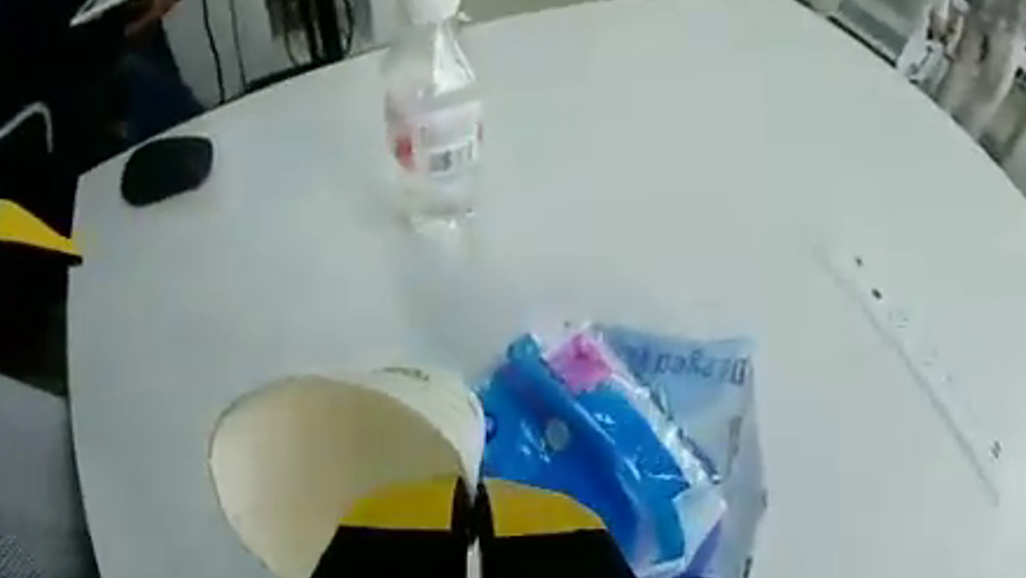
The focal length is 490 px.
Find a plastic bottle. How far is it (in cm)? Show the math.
Pixel: (431, 104)
Edges: (387, 101), (481, 97)
Size in the image = √((481 − 387)² + (101 − 97)²) = 94 px
Actual size ≈ 5.2 cm
Distance = focal length × actual size / size in the image = 490 × 5.2 / 94 = 27.1 cm
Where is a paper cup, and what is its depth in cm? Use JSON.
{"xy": [312, 443], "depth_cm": 11.8}
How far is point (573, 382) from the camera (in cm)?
24.9
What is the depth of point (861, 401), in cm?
25.7
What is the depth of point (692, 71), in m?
0.50
